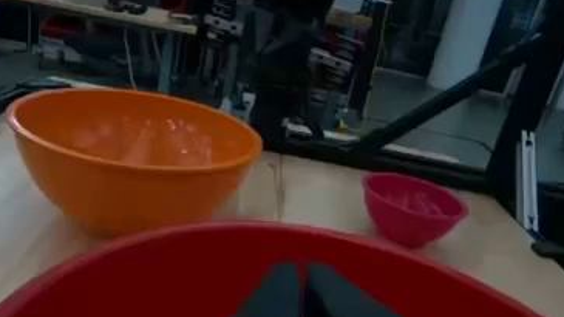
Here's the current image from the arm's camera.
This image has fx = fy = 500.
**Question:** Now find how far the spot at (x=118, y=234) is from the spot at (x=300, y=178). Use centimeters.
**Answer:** 33.1 centimeters

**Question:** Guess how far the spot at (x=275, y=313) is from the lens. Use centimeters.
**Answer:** 7.7 centimeters

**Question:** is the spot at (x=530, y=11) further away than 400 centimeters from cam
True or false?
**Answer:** true

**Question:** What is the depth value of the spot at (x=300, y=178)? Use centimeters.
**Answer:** 69.6 centimeters

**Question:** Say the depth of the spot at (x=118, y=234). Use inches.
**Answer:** 16.1 inches

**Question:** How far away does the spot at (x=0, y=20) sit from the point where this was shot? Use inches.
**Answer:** 174.0 inches

